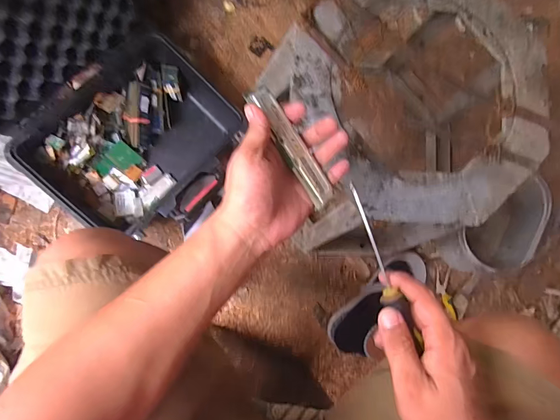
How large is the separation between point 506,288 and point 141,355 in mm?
886

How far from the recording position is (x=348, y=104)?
33.73 inches

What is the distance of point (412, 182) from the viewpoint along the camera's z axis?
48.6 cm

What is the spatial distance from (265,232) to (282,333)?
56.1 centimetres

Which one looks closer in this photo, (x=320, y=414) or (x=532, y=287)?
(x=320, y=414)

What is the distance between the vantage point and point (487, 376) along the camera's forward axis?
1.087 feet

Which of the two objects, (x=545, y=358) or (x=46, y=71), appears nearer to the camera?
(x=545, y=358)

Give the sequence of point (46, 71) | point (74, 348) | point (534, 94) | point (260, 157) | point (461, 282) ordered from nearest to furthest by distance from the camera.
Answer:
point (74, 348)
point (260, 157)
point (534, 94)
point (46, 71)
point (461, 282)

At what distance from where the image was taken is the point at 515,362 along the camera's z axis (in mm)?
334

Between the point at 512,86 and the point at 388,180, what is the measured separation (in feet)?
0.84

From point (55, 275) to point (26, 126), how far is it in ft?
1.56

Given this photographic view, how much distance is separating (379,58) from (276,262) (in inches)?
21.51

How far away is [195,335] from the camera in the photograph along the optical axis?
28.0cm

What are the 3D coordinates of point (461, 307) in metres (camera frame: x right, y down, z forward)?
(0.412, 0.221, 0.781)

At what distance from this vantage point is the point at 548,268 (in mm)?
861

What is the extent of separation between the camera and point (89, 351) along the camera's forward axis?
24.1 centimetres

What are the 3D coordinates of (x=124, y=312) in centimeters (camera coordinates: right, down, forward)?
(-11.5, 7.6, 25.9)

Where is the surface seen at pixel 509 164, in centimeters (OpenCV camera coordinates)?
(33.1, -6.5, 49.6)

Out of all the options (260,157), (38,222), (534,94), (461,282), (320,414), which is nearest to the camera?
(260,157)

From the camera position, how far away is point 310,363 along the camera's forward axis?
2.604ft

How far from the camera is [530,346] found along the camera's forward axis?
0.34m

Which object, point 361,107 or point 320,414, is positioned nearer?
point 320,414

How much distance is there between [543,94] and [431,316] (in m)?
0.47
